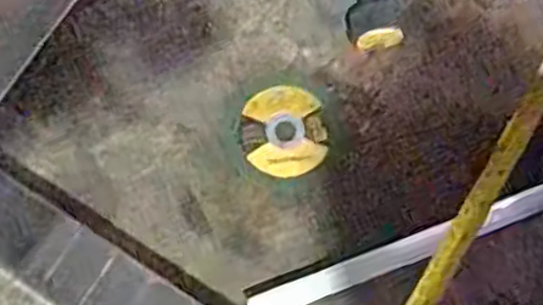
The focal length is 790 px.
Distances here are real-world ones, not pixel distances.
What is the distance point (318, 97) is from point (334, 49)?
40 mm

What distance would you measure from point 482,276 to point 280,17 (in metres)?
0.241

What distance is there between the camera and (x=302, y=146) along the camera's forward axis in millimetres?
571

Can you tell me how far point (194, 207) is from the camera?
56.3cm

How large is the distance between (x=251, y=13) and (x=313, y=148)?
0.377 ft

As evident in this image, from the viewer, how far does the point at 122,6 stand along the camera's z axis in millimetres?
590

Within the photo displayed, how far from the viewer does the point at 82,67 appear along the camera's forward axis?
0.581 meters

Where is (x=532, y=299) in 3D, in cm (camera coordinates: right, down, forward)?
(18.2, 10.2, 54.7)

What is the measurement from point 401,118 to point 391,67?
4.1cm

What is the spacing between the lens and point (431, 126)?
1.870ft

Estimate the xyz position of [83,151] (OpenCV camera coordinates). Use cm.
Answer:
(-13.5, -0.1, 56.8)

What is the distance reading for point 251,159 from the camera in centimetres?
56.9

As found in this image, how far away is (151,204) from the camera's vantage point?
56.2 centimetres

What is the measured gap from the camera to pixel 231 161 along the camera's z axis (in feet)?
1.872

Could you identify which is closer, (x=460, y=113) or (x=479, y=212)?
(x=479, y=212)

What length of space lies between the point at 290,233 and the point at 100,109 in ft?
0.545

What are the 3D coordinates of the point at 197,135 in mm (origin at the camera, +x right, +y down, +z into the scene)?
(-54, -13, 575)

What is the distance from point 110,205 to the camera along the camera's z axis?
1.837 feet

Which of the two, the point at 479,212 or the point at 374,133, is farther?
the point at 374,133

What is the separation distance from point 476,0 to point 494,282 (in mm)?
215
